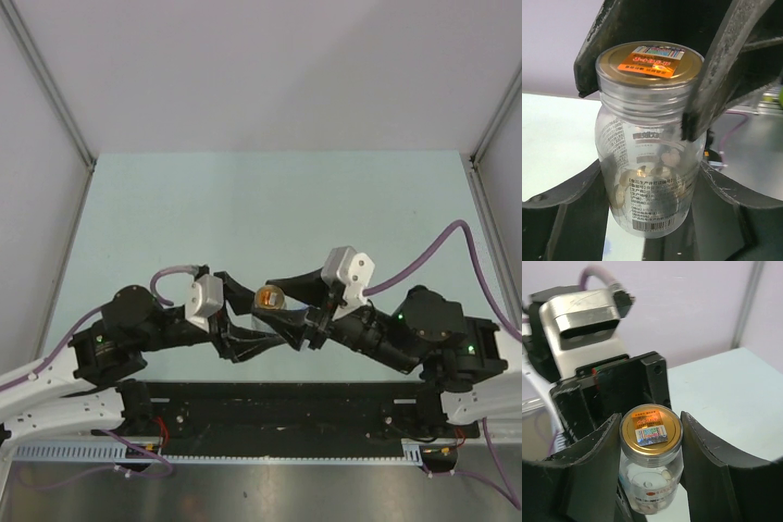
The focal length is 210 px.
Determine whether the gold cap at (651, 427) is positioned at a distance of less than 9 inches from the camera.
yep
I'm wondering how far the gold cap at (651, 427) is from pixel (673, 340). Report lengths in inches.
About 30.4 inches apart.
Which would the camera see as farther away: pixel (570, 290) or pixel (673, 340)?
Pixel (673, 340) lies farther out.
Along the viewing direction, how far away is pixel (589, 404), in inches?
7.4 inches.
